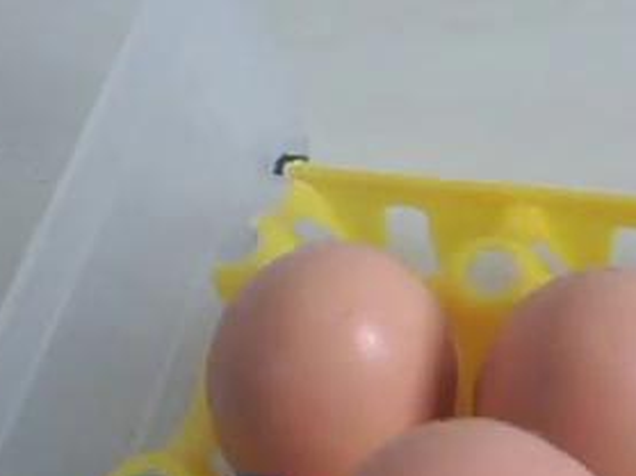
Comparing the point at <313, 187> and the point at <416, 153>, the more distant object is the point at <416, 153>.
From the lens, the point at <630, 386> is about 15.2 cm away.
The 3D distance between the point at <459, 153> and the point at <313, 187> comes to 5.2 cm.
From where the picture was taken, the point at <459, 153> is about 26.6 cm away.
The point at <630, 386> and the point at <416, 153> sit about 12.5 cm from each other.
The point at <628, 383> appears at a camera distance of 15.2 cm.
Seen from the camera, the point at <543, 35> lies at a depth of 28.0 cm.
